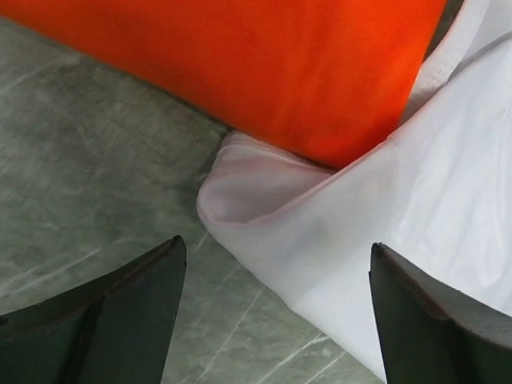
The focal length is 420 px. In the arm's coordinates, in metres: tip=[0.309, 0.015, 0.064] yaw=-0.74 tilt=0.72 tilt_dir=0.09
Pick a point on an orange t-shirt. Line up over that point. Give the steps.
Orange t-shirt: pixel (296, 43)
Spot straight below the gripper: (248, 226)
Offset right in the image ~ 0.018 m
Offset up in the image ~ 0.069 m
Image right, in the arm's axes = (cos(yaw), sin(yaw)) = (cos(-0.74), sin(-0.74)) = (0.738, -0.674)
Image up, in the arm's axes = (-sin(yaw), cos(yaw)) = (0.674, 0.738)
Move = offset right * image right + offset up * image up = 0.018 * (0.738, -0.674) + 0.069 * (0.674, 0.738) = (0.060, 0.039) m
Target = tip + move = (0.309, 0.015) + (0.060, 0.039) = (0.369, 0.054) m
Distance to move = sqrt(0.060**2 + 0.039**2) = 0.072 m
Already lined up (within 0.02 m)? 0.072 >= 0.02, so no
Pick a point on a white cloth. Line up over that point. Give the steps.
White cloth: pixel (501, 190)
Spot straight below the gripper: (248, 226)
Offset right in the image ~ 0.206 m
Offset up in the image ~ -0.028 m (as if seen from straight overhead; perspective puts the point's pixel above the landing spot)
Image right, in the arm's axes = (cos(yaw), sin(yaw)) = (cos(-0.74), sin(-0.74)) = (0.738, -0.674)
Image up, in the arm's axes = (-sin(yaw), cos(yaw)) = (0.674, 0.738)
Move = offset right * image right + offset up * image up = 0.206 * (0.738, -0.674) + (-0.028) * (0.674, 0.738) = (0.133, -0.160) m
Target = tip + move = (0.309, 0.015) + (0.133, -0.160) = (0.442, -0.145) m
Distance to move = sqrt(0.133**2 + (-0.160)**2) = 0.208 m
Already lined up (within 0.02 m)? 0.208 >= 0.02, so no
